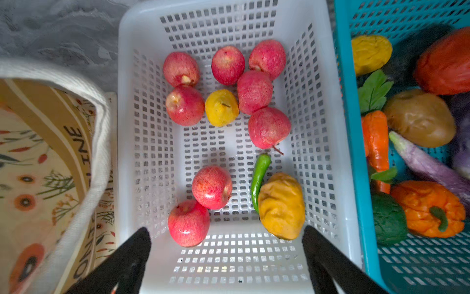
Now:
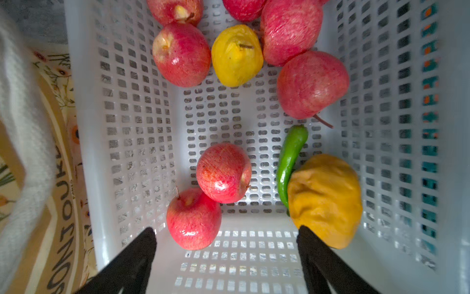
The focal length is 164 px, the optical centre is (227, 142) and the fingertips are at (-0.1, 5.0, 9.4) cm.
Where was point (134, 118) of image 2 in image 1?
[150, 147]
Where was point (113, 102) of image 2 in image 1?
[139, 136]
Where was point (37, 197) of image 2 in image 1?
[98, 194]
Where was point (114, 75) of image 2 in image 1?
[141, 119]
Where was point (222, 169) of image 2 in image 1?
[211, 182]
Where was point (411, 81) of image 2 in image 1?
[326, 126]
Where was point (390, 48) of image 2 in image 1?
[315, 105]
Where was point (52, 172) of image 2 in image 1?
[107, 179]
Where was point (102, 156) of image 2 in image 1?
[131, 172]
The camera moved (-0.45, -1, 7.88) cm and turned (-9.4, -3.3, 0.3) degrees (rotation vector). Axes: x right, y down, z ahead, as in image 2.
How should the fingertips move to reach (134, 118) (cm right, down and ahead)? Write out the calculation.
Match in image 1: (150, 147)
Lens distortion: small
Without the rotation = (150, 147) rotated by (9.4, 3.3, -0.3) degrees = (161, 121)
Parallax in x = 161 - 134 = 27 px
Pixels from centre = 161 - 227 = -66 px
Depth = (focal length × move right - pixels from centre × move ahead) / parallax = (164 × (-0.45) - (-66) × 7.88) / 27 = (-73.8 - (-520.08)) / 27 = 446.28 / 27 = 16.5 cm
Right of the camera = (x - centre x) × depth / focal length = (134 - 227) × 16.5 / 164 = -9.4 cm
Down from the camera = (y - centre y) × depth / focal length = (118 - 142) × 16.5 / 164 = -2.4 cm
From the fingertips = (right, down, depth) - fingertips = (-9.4, -2.4, 16.5) - (-0.1, 5.0, 9.4) = (-9.3, -7.4, 7.1) cm
Between the fingers? no
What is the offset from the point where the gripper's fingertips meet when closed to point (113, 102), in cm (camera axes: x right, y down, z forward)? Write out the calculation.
Match in image 1: (139, 136)
Lens distortion: small
Without the rotation = (139, 136) rotated by (9.4, 3.3, -0.3) degrees = (149, 110)
Parallax in x = 149 - 113 = 36 px
Pixels from centre = 149 - 227 = -78 px
Depth = (focal length × move right - pixels from centre × move ahead) / parallax = (164 × (-0.45) - (-78) × 7.88) / 36 = (-73.8 - (-614.64)) / 36 = 540.84 / 36 = 15.0 cm
Right of the camera ≈ -10.4 cm
Down from the camera ≈ -3.5 cm
From the fingertips = (right, down, depth) - fingertips = (-10.4, -3.5, 15.0) - (-0.1, 5.0, 9.4) = (-10.3, -8.5, 5.6) cm
Between the fingers? no
